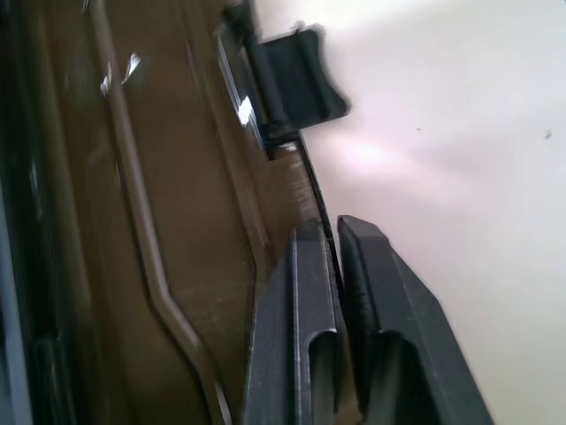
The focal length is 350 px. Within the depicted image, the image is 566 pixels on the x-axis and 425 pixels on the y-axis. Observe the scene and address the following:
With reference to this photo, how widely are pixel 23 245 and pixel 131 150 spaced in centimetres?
3.6

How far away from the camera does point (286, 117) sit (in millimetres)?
97

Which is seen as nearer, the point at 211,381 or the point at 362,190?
the point at 211,381

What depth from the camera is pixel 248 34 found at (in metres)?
0.103

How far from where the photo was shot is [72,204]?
3.55 inches

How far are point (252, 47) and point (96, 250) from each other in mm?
71

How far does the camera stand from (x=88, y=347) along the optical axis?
79 mm

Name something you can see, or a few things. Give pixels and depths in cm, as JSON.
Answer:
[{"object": "lid", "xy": [133, 176], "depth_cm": 9.6}]

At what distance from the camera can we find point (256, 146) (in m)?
0.101

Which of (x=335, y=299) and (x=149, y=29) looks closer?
(x=335, y=299)

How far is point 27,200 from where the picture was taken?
8.7 centimetres

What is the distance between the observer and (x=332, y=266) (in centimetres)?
7.1

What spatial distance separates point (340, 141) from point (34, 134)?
0.092 metres

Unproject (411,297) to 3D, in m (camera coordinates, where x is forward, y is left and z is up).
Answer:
(0.062, -0.024, -0.015)

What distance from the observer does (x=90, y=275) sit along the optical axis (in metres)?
0.086

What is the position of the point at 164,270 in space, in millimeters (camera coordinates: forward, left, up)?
(91, 30, -15)
